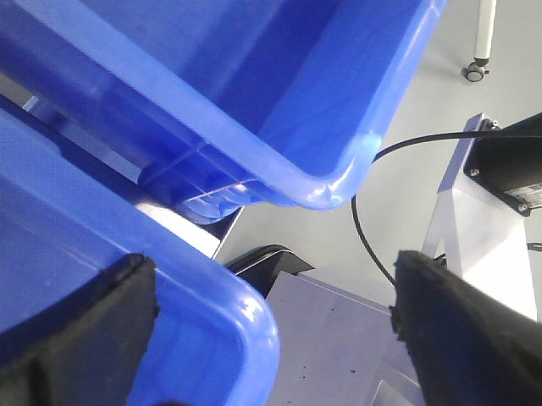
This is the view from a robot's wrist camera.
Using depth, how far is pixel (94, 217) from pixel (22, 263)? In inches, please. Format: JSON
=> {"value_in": 6.4}
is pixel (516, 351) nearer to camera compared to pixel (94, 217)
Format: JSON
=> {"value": true}
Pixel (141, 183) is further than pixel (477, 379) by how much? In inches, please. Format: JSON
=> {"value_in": 8.8}
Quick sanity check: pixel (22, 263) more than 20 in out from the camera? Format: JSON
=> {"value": false}
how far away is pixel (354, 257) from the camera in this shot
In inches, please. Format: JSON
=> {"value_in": 49.1}
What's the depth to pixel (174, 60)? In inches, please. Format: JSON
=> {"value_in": 13.2}
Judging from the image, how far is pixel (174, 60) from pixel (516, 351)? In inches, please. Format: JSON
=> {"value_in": 12.5}
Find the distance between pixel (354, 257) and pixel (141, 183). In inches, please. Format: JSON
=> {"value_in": 40.6}
